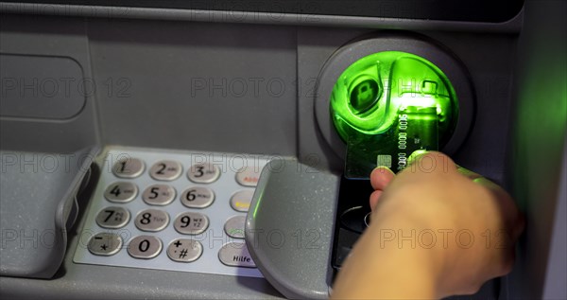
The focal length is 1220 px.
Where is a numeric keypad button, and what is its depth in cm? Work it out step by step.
Position in the image: (151, 220)
Endpoints: (134, 221), (168, 219)
Apparent size = √((168 - 134)² + (221 - 219)²) = 34 px
Actual size ≈ 2.4 cm
Depth = focal length · actual size / apparent size = 1220 · 2.4 / 34 = 86.1 cm
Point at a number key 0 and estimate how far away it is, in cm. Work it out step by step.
Position in the image: (145, 247)
Endpoints: (128, 249), (162, 245)
Apparent size = √((162 - 128)² + (249 - 245)²) = 34 px
Actual size ≈ 2.3 cm
Depth = focal length · actual size / apparent size = 1220 · 2.3 / 34 = 82.5 cm
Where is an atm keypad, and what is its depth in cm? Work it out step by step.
Position in the image: (172, 211)
Endpoints: (85, 220), (249, 205)
Apparent size = √((249 - 85)² + (220 - 205)²) = 165 px
Actual size ≈ 11.4 cm
Depth = focal length · actual size / apparent size = 1220 · 11.4 / 165 = 84.3 cm
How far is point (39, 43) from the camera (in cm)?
85.6
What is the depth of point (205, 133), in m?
0.87
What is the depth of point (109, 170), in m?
0.88
